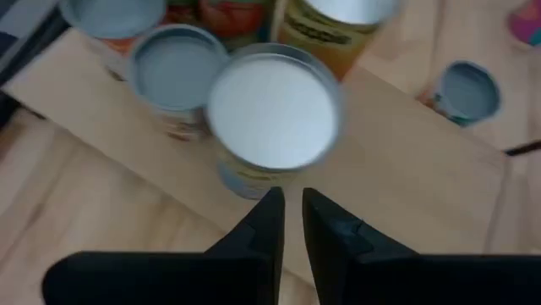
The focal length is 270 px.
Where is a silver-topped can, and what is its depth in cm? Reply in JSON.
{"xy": [275, 109], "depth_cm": 13.0}
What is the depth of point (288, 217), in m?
0.214
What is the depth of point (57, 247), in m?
0.218
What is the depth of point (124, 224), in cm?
23.1
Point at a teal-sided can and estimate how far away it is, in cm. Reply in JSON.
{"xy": [462, 97], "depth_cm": 27.0}
